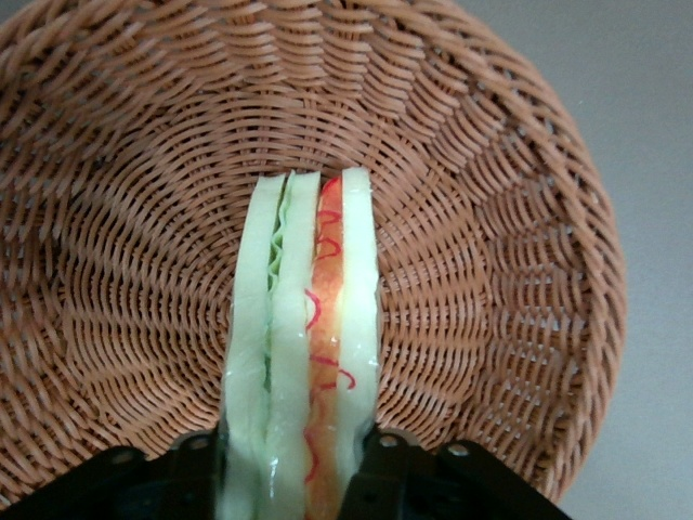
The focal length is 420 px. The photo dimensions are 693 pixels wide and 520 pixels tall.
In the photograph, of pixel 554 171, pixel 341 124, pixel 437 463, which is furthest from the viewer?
pixel 341 124

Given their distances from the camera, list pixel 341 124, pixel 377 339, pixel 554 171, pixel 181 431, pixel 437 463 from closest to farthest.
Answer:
pixel 437 463 → pixel 377 339 → pixel 554 171 → pixel 341 124 → pixel 181 431

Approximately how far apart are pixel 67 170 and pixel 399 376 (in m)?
0.182

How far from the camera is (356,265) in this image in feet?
0.449

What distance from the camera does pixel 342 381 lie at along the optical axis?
0.408 ft

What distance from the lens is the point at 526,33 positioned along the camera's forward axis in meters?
0.207

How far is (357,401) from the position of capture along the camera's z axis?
0.124 m

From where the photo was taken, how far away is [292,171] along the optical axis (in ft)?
0.546

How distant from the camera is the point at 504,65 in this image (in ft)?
0.489

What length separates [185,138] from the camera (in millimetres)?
189

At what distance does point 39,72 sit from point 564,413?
0.810 ft

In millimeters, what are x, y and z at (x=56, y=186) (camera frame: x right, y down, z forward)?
(-130, -35, 185)

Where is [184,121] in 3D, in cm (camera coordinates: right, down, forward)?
(-7.4, -6.5, 18.8)

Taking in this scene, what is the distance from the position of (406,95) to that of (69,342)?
20.0 centimetres

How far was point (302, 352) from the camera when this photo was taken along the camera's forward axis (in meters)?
0.125

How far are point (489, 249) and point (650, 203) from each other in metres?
0.097

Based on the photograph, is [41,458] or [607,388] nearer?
[607,388]

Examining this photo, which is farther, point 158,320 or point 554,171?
point 158,320

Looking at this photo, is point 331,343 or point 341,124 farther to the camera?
point 341,124

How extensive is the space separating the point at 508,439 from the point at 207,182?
0.614 ft

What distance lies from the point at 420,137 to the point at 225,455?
0.148m

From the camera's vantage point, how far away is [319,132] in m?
0.192

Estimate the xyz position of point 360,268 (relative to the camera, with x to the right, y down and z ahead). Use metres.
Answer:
(0.003, 0.001, 0.137)
